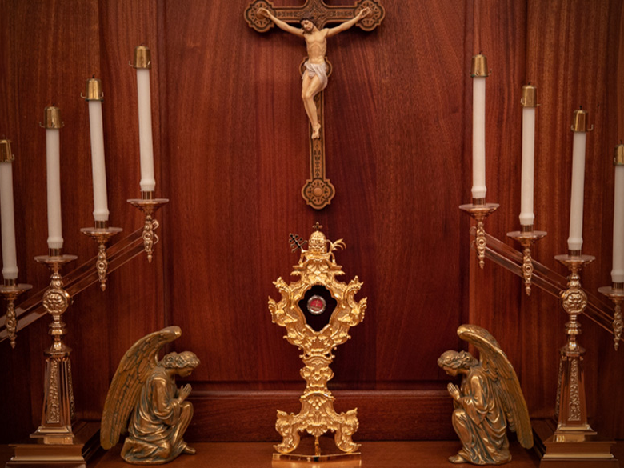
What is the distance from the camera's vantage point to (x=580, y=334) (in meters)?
1.86

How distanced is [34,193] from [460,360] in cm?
102

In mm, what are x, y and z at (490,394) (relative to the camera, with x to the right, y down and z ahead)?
(373, 336, 1720)

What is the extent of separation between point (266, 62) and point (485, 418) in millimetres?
903

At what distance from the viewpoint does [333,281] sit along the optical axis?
170 centimetres

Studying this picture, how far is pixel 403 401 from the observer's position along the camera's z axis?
1.87 meters

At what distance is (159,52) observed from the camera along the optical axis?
1.84 m

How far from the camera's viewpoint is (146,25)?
182cm

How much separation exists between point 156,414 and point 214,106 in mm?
684

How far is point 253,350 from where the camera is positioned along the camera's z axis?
1899mm

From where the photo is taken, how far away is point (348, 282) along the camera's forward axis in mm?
1878

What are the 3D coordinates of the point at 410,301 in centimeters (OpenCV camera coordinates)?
(22, 15, 188)

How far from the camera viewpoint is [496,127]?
183cm

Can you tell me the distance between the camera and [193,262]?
1883mm

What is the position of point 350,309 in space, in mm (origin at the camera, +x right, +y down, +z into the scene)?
(80, 156, 1707)

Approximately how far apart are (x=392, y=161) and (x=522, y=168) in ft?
0.96

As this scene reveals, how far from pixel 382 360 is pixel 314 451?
0.89 ft

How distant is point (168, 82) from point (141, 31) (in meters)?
0.12
